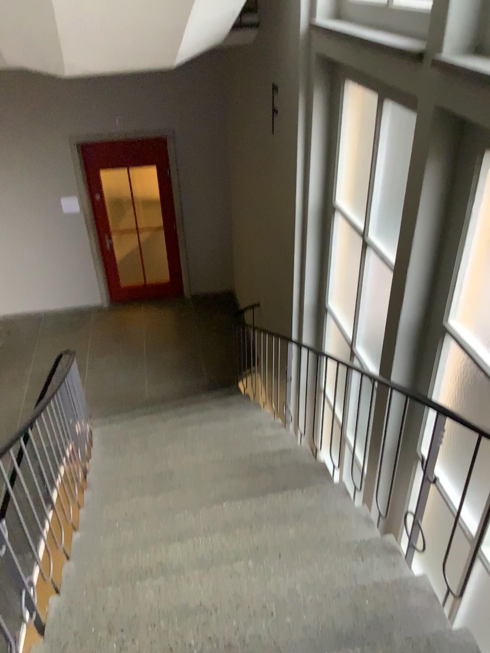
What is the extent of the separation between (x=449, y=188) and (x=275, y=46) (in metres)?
2.10

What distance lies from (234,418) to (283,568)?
2352 millimetres

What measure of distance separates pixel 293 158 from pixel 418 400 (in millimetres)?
2241

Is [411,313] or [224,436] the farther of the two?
[224,436]

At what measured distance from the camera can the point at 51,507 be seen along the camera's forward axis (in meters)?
2.68

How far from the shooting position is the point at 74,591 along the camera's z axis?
2.47m

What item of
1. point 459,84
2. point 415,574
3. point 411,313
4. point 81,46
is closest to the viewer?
point 459,84

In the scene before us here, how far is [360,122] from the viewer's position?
338 centimetres

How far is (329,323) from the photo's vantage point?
4.61 metres

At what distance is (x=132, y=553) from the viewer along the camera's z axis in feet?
9.01

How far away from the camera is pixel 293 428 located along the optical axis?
431cm

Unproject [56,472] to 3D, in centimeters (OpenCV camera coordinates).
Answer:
(-100, 81, 288)

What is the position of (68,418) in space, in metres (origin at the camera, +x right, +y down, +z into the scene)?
(-1.11, 0.63, 3.44)

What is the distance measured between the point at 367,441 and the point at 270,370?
1.92m

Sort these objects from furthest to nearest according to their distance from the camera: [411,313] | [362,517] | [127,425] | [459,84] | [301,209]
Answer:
[127,425] → [301,209] → [362,517] → [411,313] → [459,84]

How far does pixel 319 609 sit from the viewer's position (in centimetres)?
211

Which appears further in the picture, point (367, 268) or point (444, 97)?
point (367, 268)

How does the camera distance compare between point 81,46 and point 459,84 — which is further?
point 81,46

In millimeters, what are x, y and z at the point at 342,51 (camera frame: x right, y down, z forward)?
(599, -1641, 3311)

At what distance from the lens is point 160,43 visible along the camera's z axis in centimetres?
340

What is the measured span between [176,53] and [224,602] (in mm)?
3314

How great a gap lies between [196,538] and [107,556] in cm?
46

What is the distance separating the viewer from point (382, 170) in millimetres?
3043
